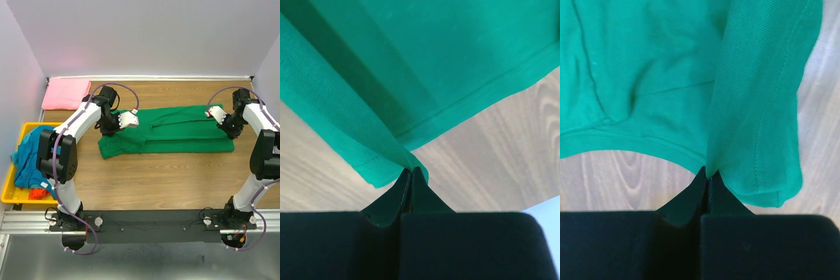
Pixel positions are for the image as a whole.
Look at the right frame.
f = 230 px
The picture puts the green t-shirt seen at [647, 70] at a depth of 194 mm.
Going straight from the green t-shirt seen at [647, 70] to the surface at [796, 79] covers 120 mm.
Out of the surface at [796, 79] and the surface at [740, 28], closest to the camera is the surface at [740, 28].
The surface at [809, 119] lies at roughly 196 mm from the camera.
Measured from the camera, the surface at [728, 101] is 141 mm away.
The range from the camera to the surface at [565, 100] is 216 mm.
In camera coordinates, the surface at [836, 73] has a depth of 173 mm.
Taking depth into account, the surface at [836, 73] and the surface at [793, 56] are 46 mm apart.
